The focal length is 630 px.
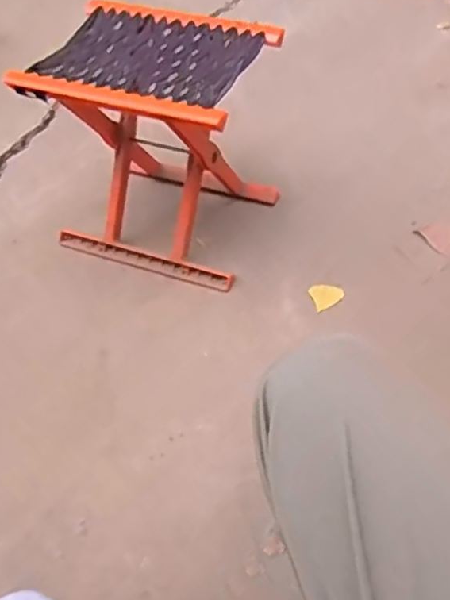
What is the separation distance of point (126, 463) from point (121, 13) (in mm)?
693

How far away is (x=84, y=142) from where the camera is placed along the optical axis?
131.2 cm

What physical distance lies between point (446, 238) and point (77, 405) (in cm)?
68.4

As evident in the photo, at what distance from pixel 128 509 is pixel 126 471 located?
5.6cm

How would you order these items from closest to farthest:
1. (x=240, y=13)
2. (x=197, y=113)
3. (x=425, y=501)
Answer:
(x=425, y=501)
(x=197, y=113)
(x=240, y=13)

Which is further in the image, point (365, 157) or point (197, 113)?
point (365, 157)

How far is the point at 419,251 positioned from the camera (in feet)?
3.544

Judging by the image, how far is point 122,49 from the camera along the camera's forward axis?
36.68 inches

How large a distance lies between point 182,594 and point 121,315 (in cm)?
45.3

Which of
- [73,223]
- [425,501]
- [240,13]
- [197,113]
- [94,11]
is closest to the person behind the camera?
[425,501]

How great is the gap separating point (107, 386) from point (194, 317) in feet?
0.574

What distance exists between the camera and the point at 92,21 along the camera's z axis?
992mm

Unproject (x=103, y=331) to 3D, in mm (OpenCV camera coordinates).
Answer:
(-194, 50, 1000)

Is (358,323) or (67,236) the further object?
(67,236)

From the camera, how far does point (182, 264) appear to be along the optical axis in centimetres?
105.5

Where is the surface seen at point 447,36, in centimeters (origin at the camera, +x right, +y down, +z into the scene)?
(55.7, -65.9, 159.5)

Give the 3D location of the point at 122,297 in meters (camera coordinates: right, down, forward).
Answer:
(-0.169, -0.004, 1.035)

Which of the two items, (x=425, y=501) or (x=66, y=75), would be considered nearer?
(x=425, y=501)

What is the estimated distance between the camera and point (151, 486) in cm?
80.2

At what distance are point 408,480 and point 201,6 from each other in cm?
165.2

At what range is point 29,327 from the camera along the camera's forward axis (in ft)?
3.289

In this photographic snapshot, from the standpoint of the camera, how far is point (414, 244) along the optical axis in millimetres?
1089

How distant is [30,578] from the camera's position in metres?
0.731
